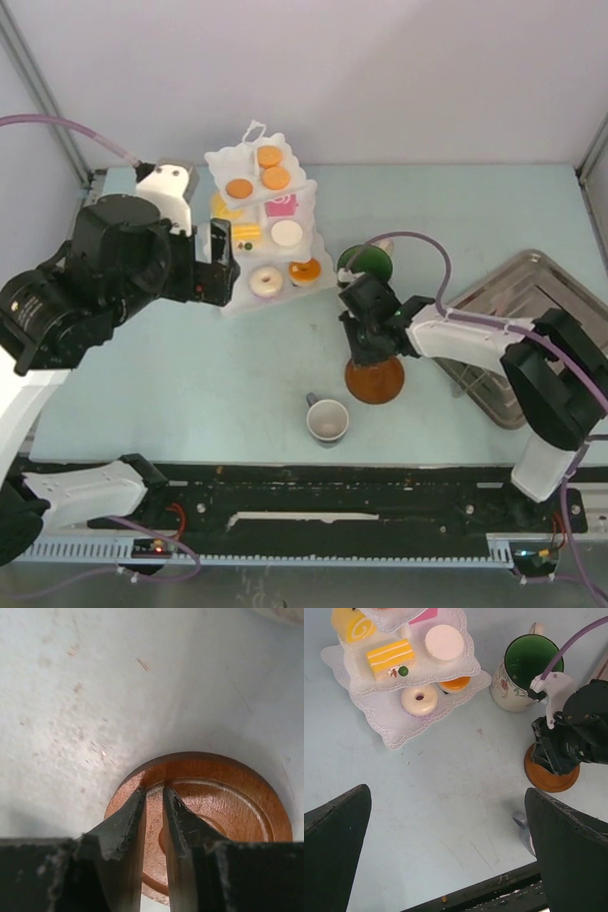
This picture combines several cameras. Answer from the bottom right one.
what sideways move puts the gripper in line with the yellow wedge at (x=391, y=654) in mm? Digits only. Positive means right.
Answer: -79
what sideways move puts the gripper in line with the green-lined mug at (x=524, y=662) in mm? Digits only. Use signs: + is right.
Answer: +140
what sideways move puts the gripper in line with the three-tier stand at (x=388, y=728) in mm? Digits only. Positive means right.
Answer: -111
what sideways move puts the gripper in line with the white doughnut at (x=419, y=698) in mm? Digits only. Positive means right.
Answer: -52
